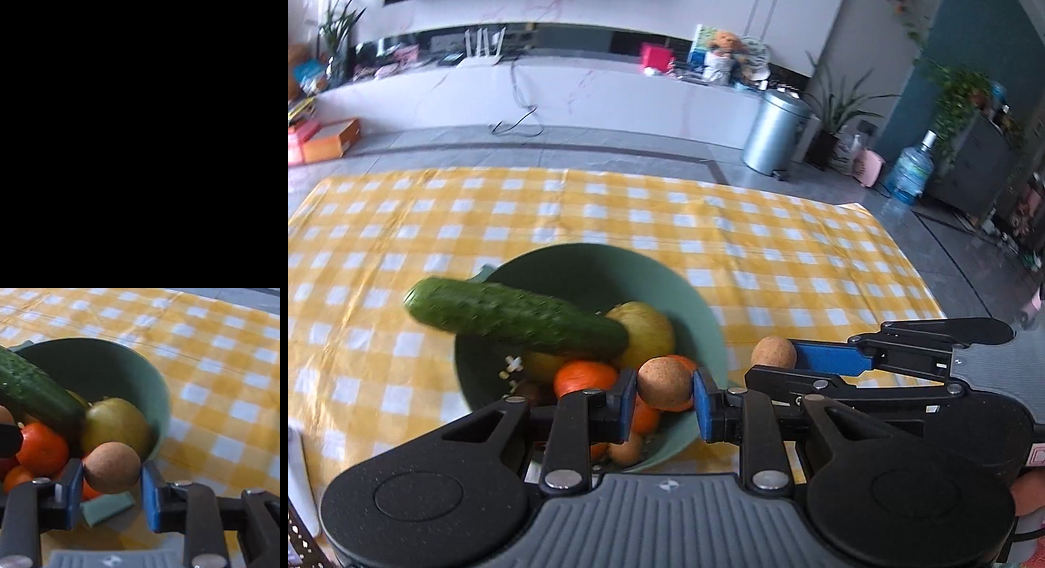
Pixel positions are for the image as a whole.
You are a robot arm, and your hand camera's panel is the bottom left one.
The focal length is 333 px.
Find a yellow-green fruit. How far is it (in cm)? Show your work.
Pixel: (120, 424)
Edges: (85, 425), (150, 427)
Apparent span = √((150 - 85)² + (427 - 425)²) = 65 px
True span ≈ 5.6 cm
Depth = focal length · true span / apparent span = 333 · 5.6 / 65 = 28.7 cm
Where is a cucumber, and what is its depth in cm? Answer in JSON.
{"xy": [18, 382], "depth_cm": 27.5}
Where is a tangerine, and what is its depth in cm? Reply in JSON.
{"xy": [42, 448], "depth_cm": 26.5}
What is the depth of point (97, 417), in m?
0.28
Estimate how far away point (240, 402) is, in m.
0.36
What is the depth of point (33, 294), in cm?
61.2
